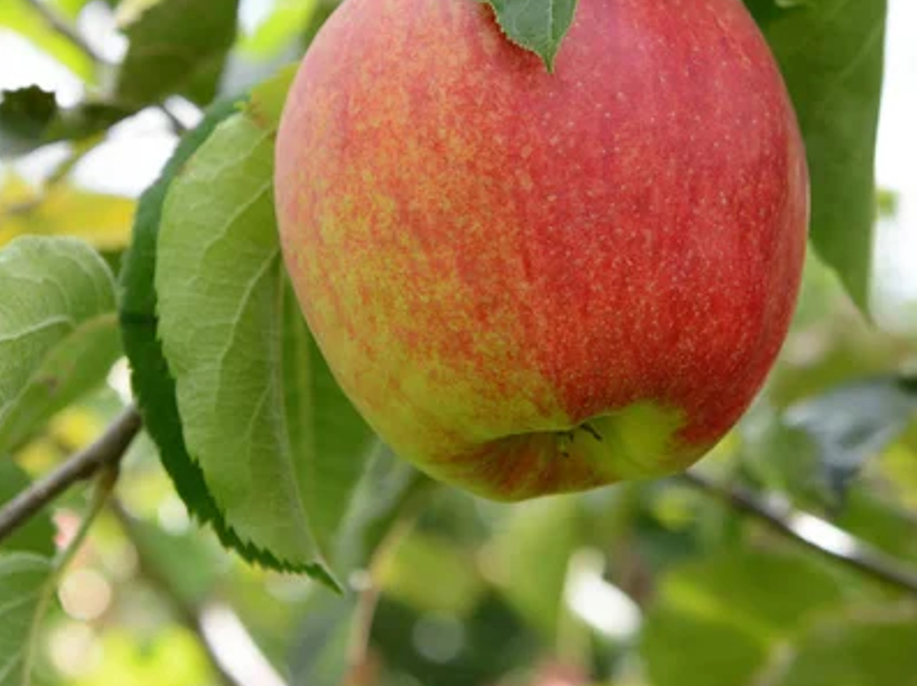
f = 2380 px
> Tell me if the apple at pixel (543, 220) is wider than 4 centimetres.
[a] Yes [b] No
a
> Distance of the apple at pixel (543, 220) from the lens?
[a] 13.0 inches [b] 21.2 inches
a
